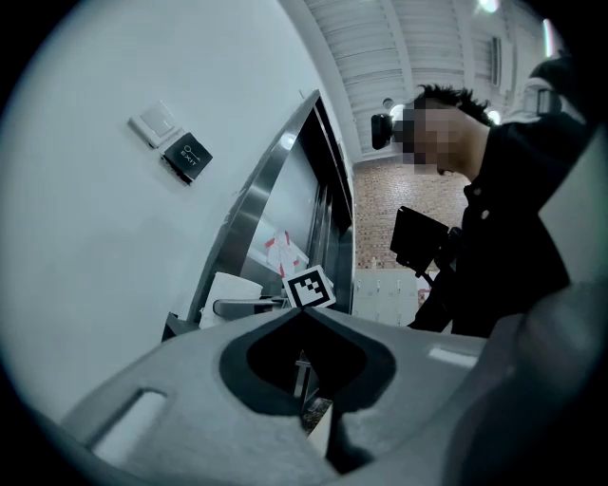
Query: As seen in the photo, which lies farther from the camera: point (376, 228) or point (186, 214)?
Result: point (376, 228)
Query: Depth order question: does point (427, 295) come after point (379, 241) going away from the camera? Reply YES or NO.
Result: NO.
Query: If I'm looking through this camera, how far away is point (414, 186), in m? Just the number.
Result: 3.05
